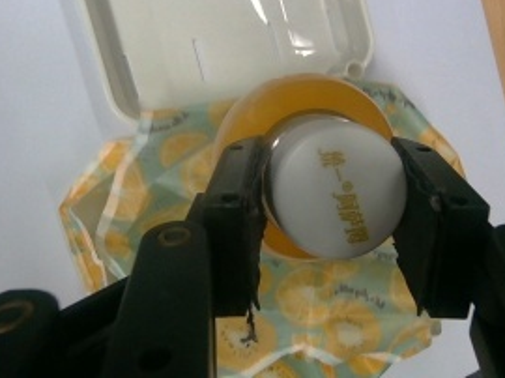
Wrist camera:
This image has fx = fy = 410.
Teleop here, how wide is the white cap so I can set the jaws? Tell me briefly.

The white cap measures 3.1 cm across.

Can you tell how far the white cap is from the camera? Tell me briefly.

Seen from the camera, the white cap lies at a depth of 8.9 cm.

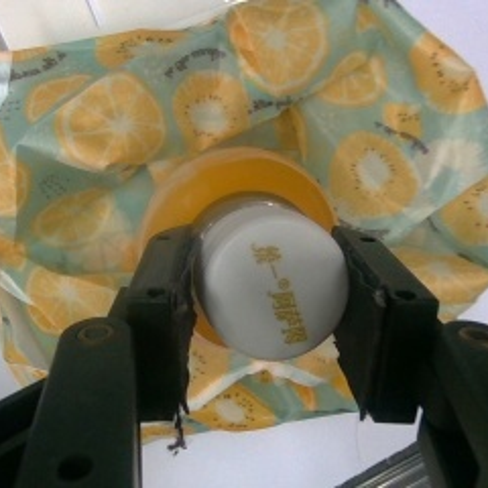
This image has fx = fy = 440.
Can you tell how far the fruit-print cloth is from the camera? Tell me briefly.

Seen from the camera, the fruit-print cloth lies at a depth of 22.8 cm.

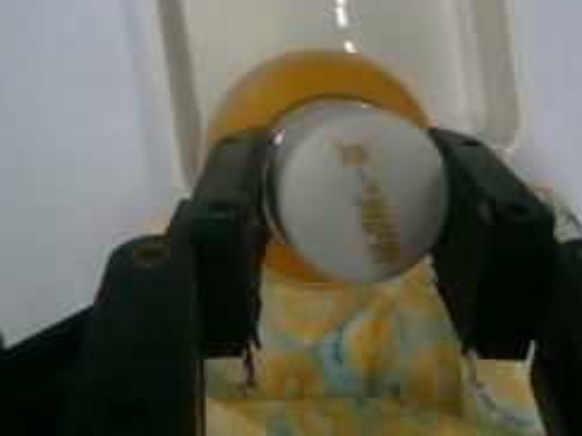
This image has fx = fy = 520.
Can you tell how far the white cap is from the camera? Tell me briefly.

Seen from the camera, the white cap lies at a depth of 8.9 cm.

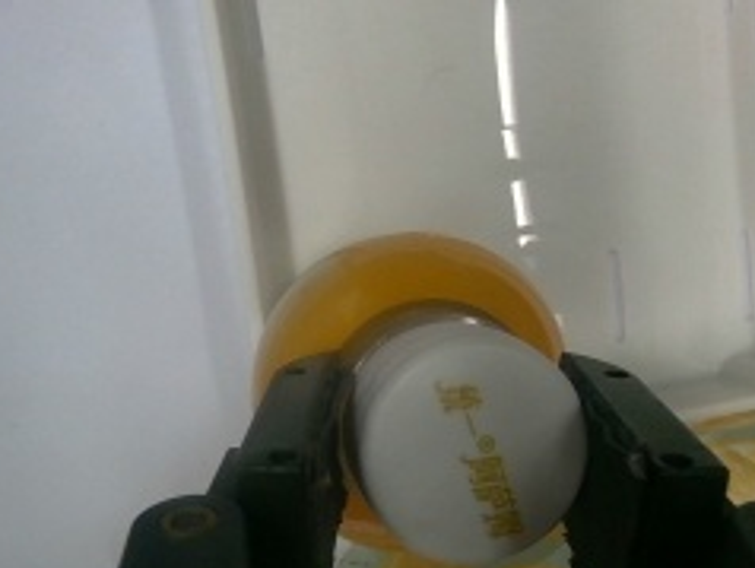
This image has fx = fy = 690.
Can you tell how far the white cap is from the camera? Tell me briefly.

Seen from the camera, the white cap lies at a depth of 8.9 cm.

